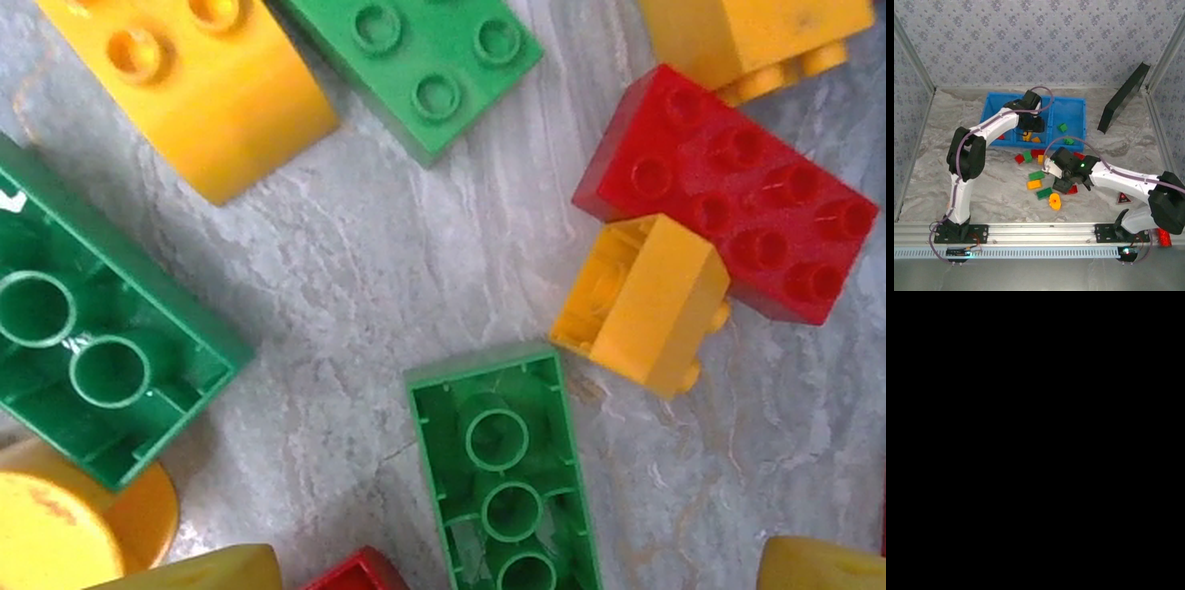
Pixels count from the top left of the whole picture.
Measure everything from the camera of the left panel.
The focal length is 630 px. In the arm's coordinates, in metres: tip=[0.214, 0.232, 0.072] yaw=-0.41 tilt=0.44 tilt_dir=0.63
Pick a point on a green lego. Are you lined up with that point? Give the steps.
Green lego: pixel (508, 502)
Where the gripper would land: (476, 490)
Error right in the image ≈ 0.007 m
Error up in the image ≈ -0.004 m
Image right, in the arm's axes = (cos(yaw), sin(yaw)) = (cos(-0.41), sin(-0.41)) = (0.917, -0.399)
Image up, in the arm's axes = (-sin(yaw), cos(yaw)) = (0.399, 0.917)
Move = error right × image right + error up × image up = 0.007 × (0.917, -0.399) + (-0.004) × (0.399, 0.917) = (0.005, -0.006) m
Goal = tip + move = (0.214, 0.232) + (0.005, -0.006) = (0.219, 0.226) m
Length of the move = √(0.005² + (-0.006)²) = 0.008 m
Lined up (within 0.02 m)? 0.008 < 0.02, so yes
